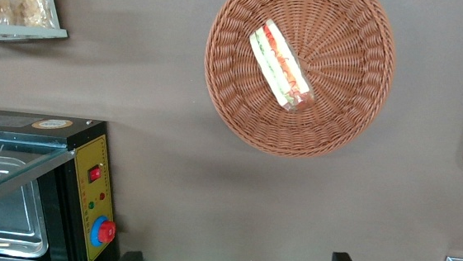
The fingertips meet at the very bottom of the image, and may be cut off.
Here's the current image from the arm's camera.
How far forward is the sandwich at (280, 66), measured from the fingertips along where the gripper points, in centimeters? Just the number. 31.7
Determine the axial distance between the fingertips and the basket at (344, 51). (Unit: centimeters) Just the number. 39.0
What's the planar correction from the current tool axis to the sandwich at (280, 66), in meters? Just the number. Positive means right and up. (+0.037, +0.127)
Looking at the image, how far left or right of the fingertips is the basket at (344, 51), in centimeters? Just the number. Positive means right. +14.6
